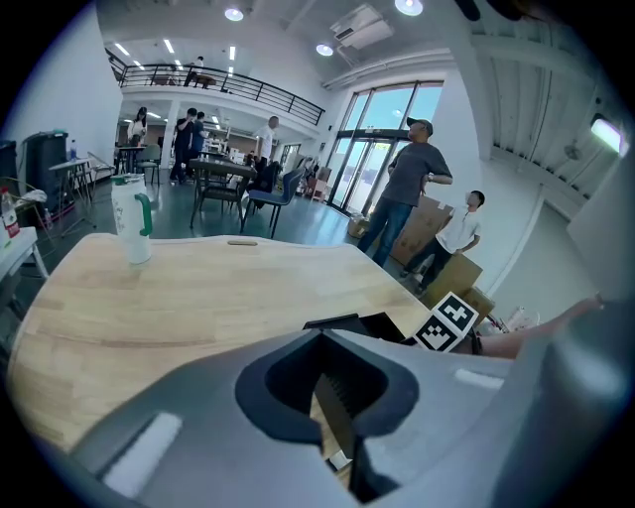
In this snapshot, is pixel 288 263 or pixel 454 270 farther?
pixel 454 270

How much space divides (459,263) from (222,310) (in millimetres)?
2935

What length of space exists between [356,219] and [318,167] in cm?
309.1

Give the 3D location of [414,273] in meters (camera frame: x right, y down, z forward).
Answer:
(1.694, 0.304, 2.442)

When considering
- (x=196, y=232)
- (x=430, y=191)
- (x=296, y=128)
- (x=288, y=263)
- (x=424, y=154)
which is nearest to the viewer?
(x=288, y=263)

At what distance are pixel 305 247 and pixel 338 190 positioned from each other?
4.37 m

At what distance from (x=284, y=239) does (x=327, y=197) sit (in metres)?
3.64

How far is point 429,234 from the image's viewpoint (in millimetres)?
2115

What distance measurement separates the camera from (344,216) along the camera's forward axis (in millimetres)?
4109

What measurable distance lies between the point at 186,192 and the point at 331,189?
397.1cm

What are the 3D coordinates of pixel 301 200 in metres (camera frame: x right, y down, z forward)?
(-0.532, -1.566, 4.057)

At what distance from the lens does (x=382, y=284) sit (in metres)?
0.66

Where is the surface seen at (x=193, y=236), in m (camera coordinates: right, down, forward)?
(-1.130, -0.179, 1.111)

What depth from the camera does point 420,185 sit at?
1.13 m

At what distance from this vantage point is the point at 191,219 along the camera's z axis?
1187mm

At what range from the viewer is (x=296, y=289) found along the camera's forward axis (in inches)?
17.75

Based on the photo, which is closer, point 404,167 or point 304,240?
point 404,167

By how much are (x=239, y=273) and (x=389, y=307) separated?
533mm

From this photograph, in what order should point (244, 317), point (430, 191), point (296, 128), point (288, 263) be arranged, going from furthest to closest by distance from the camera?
point (296, 128), point (430, 191), point (288, 263), point (244, 317)

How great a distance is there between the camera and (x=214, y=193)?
1257 mm

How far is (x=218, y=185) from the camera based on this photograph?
163.4 cm

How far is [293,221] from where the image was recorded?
7.798 feet

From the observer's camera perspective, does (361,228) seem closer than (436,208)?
No
